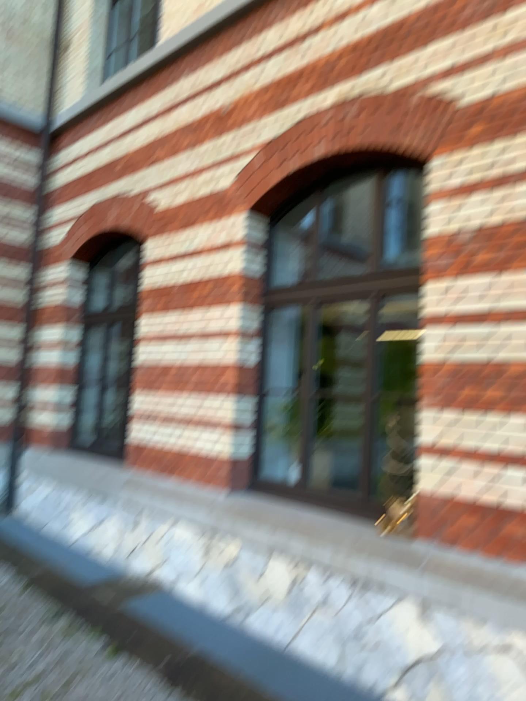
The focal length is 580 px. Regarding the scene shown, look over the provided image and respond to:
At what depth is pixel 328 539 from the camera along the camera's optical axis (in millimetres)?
3859

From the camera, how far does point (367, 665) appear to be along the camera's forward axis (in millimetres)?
3338

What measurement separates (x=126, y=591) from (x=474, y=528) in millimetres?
2619

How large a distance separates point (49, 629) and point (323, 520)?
197 centimetres

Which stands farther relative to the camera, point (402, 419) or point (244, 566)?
point (244, 566)

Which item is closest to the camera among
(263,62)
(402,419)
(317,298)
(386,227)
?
(402,419)

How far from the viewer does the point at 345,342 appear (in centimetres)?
425

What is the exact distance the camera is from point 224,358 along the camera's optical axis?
489 centimetres

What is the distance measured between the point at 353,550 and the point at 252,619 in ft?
2.91

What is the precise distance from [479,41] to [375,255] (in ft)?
4.77

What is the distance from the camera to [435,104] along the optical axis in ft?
12.0

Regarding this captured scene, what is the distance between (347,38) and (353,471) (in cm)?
319

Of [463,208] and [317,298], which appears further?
[317,298]

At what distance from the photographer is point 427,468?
3.42 m

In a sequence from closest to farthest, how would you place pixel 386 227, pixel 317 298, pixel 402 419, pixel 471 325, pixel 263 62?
pixel 471 325 → pixel 402 419 → pixel 386 227 → pixel 317 298 → pixel 263 62

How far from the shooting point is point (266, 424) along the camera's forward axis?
4.78 m

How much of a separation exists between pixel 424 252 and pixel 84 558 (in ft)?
11.7

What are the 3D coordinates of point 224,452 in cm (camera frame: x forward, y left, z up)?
(482, 31, -91)

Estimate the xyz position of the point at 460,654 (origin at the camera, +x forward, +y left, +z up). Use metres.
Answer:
(3.07, -1.06, -1.66)

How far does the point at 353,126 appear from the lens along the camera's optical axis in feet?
13.6

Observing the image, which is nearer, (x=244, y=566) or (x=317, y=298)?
(x=244, y=566)

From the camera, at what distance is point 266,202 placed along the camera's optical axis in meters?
4.85

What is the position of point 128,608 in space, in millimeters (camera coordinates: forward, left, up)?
(4133, 956, -1903)
